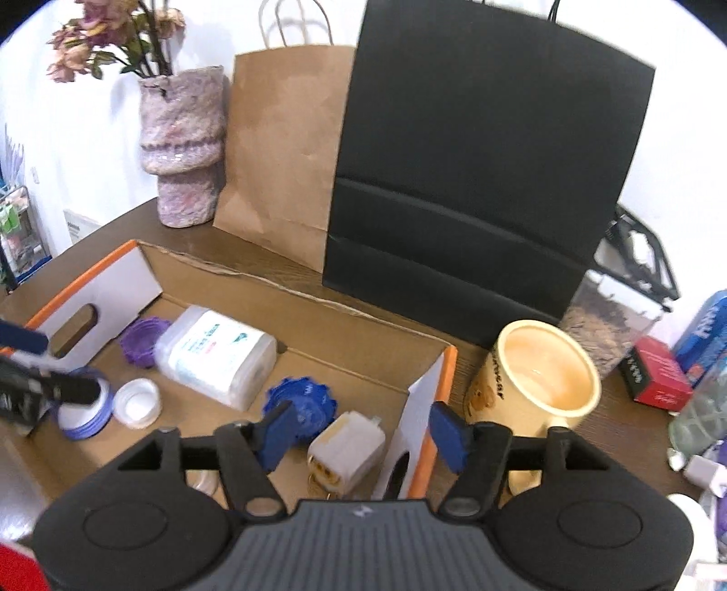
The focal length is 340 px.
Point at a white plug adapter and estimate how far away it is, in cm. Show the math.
Position in the image: (348, 443)
Endpoints: (324, 430), (368, 472)
Span in the image = sqrt((368 - 324)^2 + (472 - 430)^2) = 61 px
Actual span: about 3.9 cm
Depth = focal length * actual span / span in the image = 340 * 3.9 / 61 = 21.7 cm
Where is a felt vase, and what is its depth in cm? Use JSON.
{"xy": [182, 137], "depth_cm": 34.7}
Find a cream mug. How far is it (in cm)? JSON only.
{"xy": [541, 378], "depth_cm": 26.9}
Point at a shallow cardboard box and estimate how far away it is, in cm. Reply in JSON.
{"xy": [136, 273], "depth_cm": 29.3}
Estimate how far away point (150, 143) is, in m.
0.342
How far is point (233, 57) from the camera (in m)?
0.343
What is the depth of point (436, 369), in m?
0.236
